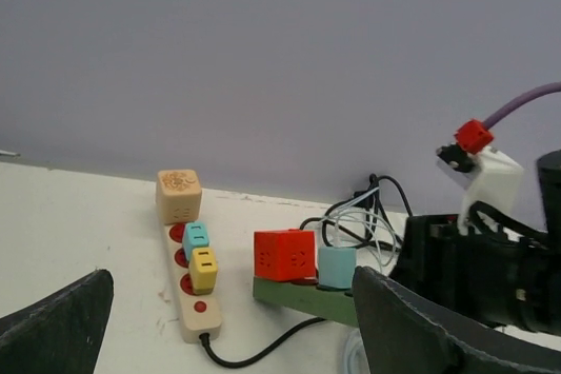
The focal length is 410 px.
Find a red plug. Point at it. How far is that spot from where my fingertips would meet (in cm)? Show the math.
Where the fingertips would meet: pixel (233, 276), depth ≈ 14.8 cm
Red plug: pixel (473, 136), depth ≈ 29.6 cm
Ahead = object depth − fingertip depth = 29.6 − 14.8 = 14.8 cm
Right of the fingertips ≈ 16.6 cm
Down from the fingertips ≈ -7.6 cm
Total distance = √(ahead² + right² + down²) = √(14.8² + 16.6² + (-7.6)²) = 23.5 cm
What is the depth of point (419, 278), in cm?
30.5
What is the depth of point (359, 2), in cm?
55.1
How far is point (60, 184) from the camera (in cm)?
64.6
